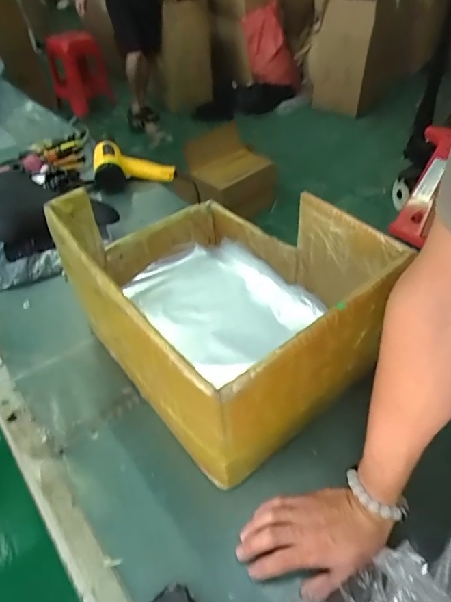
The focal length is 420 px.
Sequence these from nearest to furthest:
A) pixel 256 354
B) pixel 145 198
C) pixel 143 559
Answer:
1. pixel 143 559
2. pixel 256 354
3. pixel 145 198

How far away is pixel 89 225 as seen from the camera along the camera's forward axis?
623mm

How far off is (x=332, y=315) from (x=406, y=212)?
188.2 centimetres

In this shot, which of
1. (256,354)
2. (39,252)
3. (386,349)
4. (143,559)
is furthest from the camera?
(39,252)

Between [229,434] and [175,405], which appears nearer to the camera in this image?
[229,434]

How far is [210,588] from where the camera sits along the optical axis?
1.458 ft

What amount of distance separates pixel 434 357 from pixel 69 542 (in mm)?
434

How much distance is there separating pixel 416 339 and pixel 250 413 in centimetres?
16.1

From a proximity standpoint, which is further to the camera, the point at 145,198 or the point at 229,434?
the point at 145,198

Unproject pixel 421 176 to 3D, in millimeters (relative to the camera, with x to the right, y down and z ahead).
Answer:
(939, -596, 2015)

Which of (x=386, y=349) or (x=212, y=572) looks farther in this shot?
(x=212, y=572)

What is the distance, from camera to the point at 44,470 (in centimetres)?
53.3

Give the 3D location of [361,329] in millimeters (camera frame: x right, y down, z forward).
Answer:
(154, 32, 478)

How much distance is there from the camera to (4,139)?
1.209m

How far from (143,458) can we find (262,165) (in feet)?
6.420

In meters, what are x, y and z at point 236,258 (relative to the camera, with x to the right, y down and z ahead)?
(0.020, -0.078, 0.781)

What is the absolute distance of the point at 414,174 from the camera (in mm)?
2066

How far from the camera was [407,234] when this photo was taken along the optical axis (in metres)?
2.086

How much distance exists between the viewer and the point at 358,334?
0.480 m

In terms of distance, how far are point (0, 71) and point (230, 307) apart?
4.726ft

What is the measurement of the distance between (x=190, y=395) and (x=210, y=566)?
0.695 feet

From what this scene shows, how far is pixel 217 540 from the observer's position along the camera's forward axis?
0.482 metres

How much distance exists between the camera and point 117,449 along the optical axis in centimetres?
55.5
